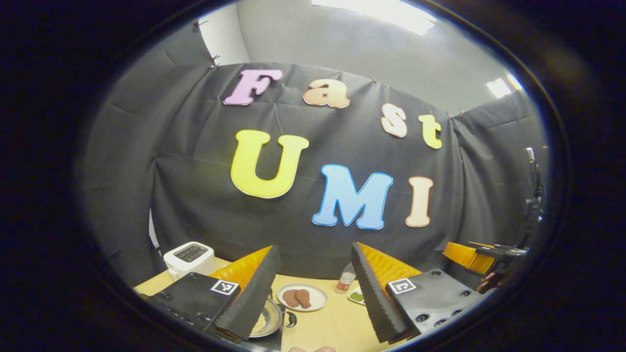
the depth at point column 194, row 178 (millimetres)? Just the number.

636

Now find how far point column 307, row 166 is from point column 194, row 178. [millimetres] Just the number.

587

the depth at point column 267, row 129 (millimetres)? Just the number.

707

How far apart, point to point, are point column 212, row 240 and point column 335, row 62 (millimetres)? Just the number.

1782

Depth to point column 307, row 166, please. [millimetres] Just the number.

696

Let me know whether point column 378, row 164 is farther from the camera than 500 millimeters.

yes

